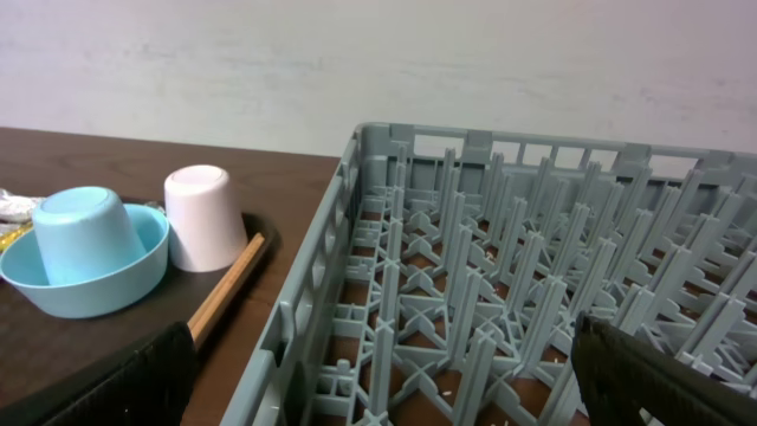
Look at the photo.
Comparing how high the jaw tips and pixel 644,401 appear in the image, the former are higher.
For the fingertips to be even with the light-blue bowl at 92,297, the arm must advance 6.4 inches.
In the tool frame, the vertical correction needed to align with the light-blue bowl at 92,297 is 4.3 inches down.
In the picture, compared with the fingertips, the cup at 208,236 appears higher.
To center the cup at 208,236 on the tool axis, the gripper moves 6.0 inches left and 3.7 inches down.
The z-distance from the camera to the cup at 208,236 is 13.6 inches.
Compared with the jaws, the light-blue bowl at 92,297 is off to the left.
